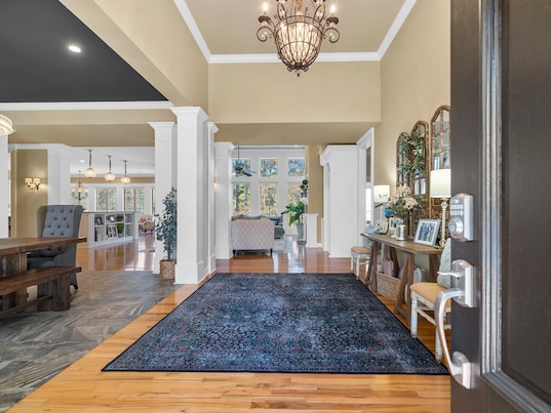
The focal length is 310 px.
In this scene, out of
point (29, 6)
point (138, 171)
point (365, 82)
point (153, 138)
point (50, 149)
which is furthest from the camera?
point (138, 171)

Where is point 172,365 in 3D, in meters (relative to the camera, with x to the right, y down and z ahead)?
(-0.73, 1.13, 2.26)

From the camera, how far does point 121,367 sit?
7.37 feet

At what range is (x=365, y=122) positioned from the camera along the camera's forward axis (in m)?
5.10

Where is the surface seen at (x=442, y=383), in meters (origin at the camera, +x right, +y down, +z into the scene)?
(1.08, 1.15, 1.96)

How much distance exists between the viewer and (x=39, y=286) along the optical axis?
3.68 m

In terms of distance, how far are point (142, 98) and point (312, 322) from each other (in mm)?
4761

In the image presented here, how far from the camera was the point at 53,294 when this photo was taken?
353 cm

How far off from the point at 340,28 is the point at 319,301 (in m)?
3.78

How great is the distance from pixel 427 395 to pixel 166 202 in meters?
4.40

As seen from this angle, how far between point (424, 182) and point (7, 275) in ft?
15.2

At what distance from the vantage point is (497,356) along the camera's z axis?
543mm

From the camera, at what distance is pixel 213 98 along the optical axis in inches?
208

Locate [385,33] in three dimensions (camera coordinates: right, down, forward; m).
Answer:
(1.61, -2.54, 4.43)

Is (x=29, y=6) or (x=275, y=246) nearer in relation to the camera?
(x=29, y=6)

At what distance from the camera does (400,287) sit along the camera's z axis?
10.1 feet

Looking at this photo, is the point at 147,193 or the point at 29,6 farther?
the point at 147,193

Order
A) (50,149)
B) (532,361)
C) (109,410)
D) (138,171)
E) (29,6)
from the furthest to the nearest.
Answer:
(138,171), (50,149), (29,6), (109,410), (532,361)

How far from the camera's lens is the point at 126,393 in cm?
198

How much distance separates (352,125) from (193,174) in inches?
109

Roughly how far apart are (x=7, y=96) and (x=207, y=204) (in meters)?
3.92

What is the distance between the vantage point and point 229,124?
534 centimetres
